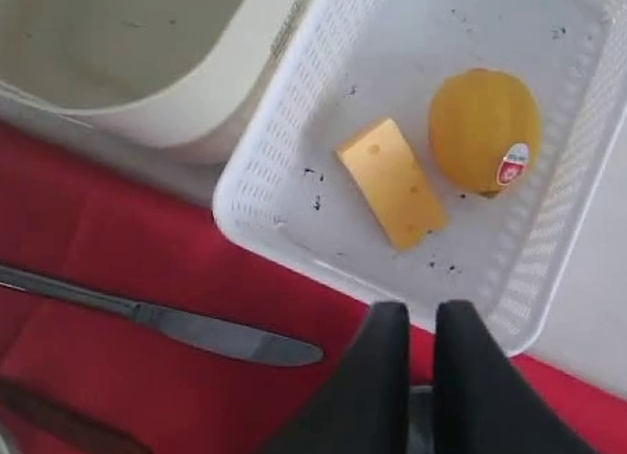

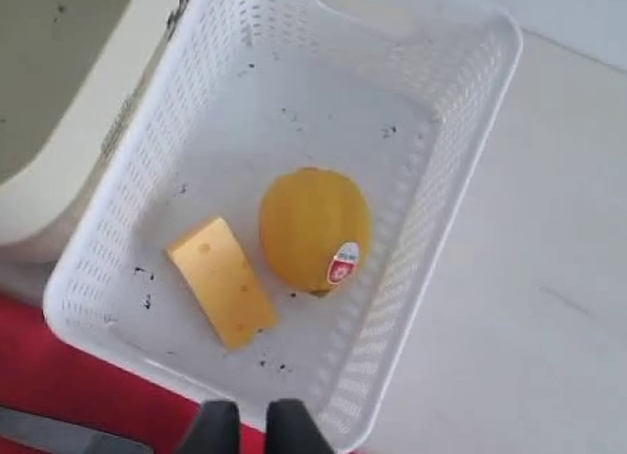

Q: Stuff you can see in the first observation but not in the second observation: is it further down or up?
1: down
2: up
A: 1
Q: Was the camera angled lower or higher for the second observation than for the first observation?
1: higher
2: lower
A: 1
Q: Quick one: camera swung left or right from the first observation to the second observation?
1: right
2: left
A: 1
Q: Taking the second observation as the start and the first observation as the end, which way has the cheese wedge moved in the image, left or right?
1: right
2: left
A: 1
